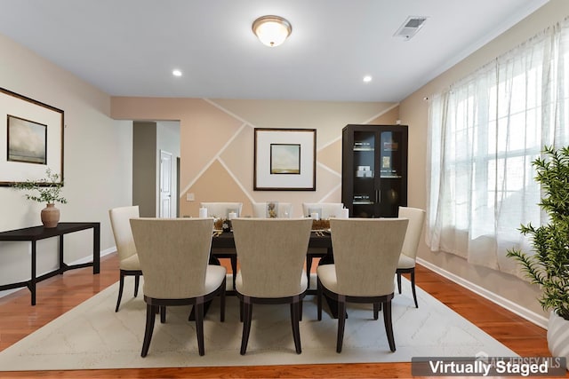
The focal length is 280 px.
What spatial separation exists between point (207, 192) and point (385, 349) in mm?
3701

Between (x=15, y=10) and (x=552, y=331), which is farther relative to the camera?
(x=15, y=10)

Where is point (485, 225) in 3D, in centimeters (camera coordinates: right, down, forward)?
(209, 37, 292)

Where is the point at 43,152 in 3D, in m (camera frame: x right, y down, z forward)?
(-2.96, -0.46, 3.46)

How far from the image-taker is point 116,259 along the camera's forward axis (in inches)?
176

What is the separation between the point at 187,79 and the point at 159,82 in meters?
0.47

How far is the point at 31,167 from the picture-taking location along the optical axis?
10.8 feet

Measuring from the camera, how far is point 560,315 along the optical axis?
1843mm

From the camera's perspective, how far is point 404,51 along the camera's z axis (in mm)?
3201

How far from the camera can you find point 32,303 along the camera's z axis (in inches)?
107

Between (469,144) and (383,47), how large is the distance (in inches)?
57.5

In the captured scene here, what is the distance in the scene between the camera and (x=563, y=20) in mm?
2209

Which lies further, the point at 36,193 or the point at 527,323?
the point at 36,193

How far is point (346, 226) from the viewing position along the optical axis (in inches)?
73.1

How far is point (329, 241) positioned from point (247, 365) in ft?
3.45

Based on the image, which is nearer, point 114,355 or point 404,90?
point 114,355

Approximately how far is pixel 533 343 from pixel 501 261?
788 mm

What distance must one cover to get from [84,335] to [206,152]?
3252mm

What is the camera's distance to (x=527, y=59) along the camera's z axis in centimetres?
248

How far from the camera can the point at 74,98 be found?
397 cm

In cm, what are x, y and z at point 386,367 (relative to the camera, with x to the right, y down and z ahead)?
(67, 116, 184)

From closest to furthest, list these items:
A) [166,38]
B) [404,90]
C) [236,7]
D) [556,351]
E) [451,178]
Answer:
1. [556,351]
2. [236,7]
3. [166,38]
4. [451,178]
5. [404,90]

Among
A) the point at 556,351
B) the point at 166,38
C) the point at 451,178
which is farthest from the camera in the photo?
the point at 451,178
